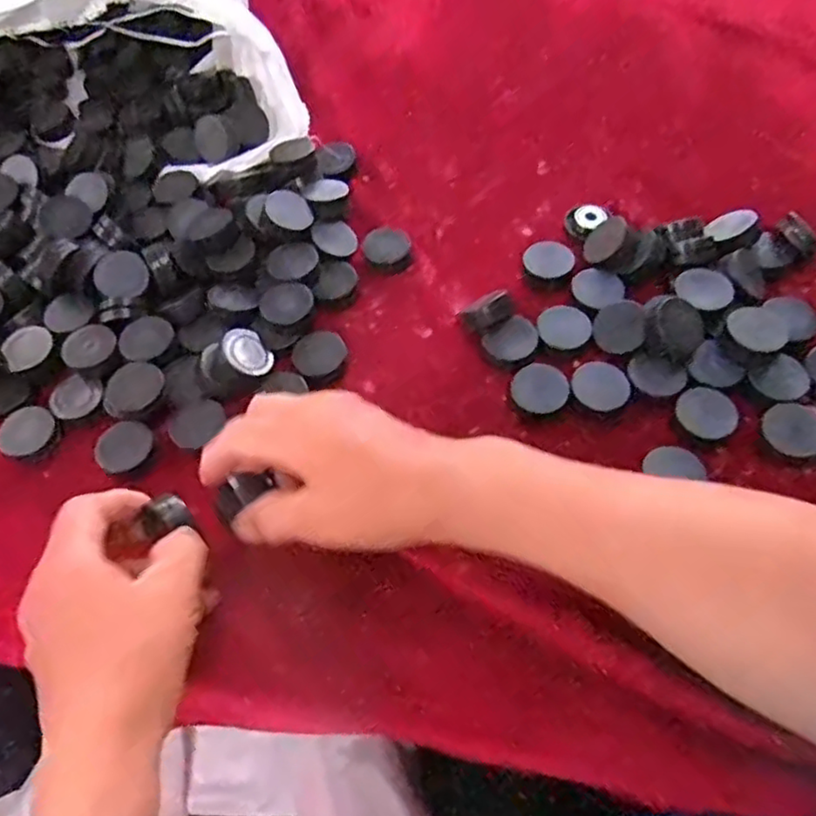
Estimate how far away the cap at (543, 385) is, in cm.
38.7
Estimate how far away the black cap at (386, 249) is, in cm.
45.1
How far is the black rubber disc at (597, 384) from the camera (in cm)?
38.2
